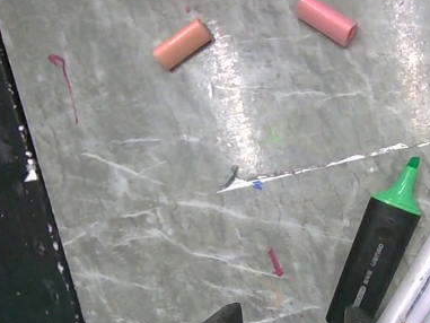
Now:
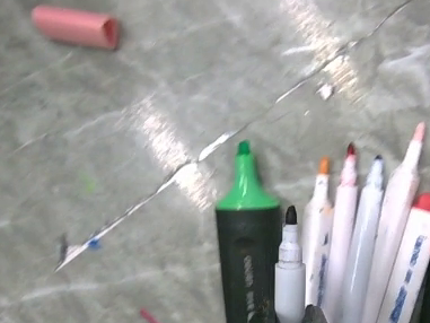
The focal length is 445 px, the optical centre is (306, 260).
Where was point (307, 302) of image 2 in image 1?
[408, 297]
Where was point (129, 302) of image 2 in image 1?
[263, 239]
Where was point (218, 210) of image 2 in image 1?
[373, 199]
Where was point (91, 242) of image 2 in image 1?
[256, 182]
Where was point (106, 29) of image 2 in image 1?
[349, 32]
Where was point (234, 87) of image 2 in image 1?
[422, 113]
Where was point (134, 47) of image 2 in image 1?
[360, 51]
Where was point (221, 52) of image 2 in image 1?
[425, 83]
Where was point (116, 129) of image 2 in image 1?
[317, 105]
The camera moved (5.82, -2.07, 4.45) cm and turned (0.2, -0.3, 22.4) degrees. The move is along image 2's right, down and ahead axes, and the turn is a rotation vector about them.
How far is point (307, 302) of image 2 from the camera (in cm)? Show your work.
Match in image 1: (408, 297)
Lens distortion: small
With the camera's turn undone = (408, 297) rotated by (-0.2, 0.3, -22.4) degrees = (417, 256)
Disparity in x = 417 - 307 = 110 px
Pixels from centre = 417 - 306 = 111 px
Depth = (focal length × move right - pixels from centre × move ahead) / disparity = (445 × 5.82 - 111 × 4.45) / 110 = (2589.9 - 493.95) / 110 = 2095.95 / 110 = 19.1 cm
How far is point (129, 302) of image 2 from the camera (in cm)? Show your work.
Match in image 1: (263, 239)
Lens distortion: small
With the camera's turn undone = (263, 239) rotated by (-0.2, 0.3, -22.4) degrees = (261, 258)
Disparity in x = 261 - 129 = 132 px
Pixels from centre = 261 - 306 = -45 px
Depth = (focal length × move right - pixels from centre × move ahead) / disparity = (445 × 5.82 - (-45) × 4.45) / 132 = (2589.9 - (-200.25)) / 132 = 2790.15 / 132 = 21.1 cm
